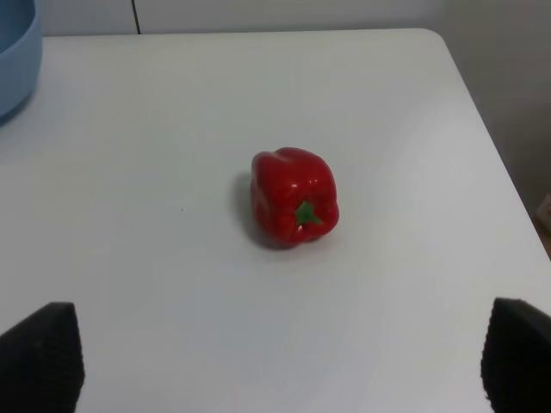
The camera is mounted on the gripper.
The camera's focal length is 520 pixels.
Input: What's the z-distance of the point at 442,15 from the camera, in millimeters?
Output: 669 millimeters
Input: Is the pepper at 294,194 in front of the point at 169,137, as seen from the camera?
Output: yes
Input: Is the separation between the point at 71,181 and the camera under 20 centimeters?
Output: no
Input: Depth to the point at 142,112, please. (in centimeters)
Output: 55 centimeters
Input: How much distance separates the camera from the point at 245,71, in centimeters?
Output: 60 centimeters
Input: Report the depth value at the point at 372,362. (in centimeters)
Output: 39 centimeters
